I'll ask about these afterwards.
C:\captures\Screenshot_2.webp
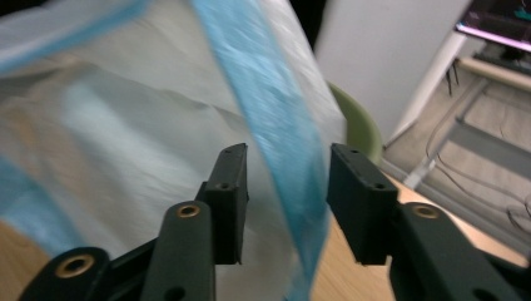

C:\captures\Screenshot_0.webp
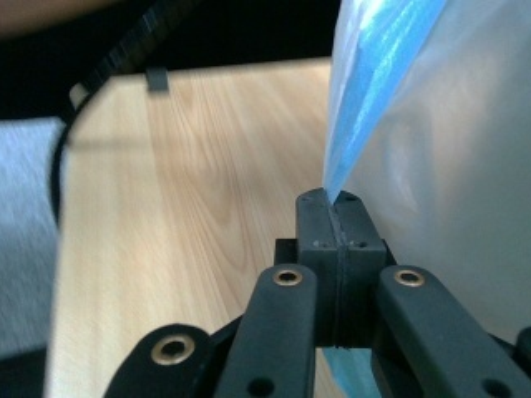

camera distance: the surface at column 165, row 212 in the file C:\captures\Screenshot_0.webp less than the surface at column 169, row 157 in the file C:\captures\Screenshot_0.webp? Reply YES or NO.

YES

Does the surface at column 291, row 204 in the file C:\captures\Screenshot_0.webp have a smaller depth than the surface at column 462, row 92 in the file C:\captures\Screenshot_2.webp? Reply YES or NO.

YES

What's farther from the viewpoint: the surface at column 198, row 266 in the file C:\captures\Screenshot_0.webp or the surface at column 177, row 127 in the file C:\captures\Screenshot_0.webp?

the surface at column 177, row 127 in the file C:\captures\Screenshot_0.webp

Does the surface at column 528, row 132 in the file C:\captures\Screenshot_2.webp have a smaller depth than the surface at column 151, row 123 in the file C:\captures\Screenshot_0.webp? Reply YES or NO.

NO

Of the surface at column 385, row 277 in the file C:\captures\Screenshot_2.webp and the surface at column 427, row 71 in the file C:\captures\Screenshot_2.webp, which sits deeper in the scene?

the surface at column 427, row 71 in the file C:\captures\Screenshot_2.webp

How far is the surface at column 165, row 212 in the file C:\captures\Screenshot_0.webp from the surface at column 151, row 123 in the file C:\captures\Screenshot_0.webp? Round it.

approximately 0.1m

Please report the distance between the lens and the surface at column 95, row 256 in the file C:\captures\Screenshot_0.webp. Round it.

approximately 0.2m

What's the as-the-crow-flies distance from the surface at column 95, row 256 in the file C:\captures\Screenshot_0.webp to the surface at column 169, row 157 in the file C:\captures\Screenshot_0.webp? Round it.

approximately 0.1m

